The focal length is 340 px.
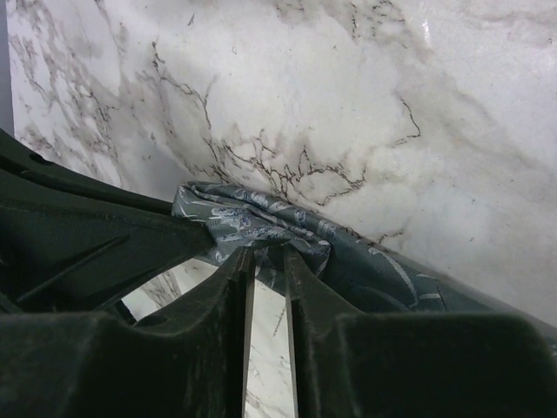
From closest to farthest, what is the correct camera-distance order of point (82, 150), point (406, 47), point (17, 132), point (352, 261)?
point (406, 47) → point (352, 261) → point (82, 150) → point (17, 132)

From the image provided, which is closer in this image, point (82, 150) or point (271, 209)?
point (271, 209)

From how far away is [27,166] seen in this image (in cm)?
14.1

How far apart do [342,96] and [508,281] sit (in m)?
0.085

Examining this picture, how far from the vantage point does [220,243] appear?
0.530 ft

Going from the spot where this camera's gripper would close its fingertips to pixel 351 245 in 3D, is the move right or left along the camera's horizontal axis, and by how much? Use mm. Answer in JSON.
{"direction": "right", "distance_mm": 34}

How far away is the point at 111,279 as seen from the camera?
0.503ft

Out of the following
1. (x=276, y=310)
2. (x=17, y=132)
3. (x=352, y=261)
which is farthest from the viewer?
(x=17, y=132)

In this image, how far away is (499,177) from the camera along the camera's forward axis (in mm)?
103

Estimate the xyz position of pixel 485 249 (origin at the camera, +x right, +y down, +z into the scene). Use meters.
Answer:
(0.066, 0.012, 0.110)

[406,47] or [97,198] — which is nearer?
[406,47]

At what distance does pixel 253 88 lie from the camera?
0.155 m

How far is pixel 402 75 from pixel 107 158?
0.751ft

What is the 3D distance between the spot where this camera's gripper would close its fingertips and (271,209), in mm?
22

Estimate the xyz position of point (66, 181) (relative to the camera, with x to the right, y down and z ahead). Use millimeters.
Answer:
(-93, -13, 146)

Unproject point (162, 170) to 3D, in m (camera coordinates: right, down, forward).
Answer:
(-0.076, -0.026, 0.217)

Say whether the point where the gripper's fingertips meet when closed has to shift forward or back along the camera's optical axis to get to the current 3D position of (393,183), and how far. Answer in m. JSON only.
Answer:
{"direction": "back", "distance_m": 0.025}

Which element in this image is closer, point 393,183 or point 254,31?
point 393,183

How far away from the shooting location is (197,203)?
0.508 feet

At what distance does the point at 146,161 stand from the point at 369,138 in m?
0.158

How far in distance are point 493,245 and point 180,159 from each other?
16.4cm

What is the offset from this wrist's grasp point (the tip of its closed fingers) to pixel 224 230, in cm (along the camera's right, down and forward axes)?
(-2.0, -1.1, 0.8)

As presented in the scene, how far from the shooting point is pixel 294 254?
134 millimetres

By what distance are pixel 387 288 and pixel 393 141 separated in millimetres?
55

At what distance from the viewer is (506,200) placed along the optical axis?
0.338 ft

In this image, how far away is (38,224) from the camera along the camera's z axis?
133mm

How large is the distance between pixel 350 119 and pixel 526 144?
0.057 m
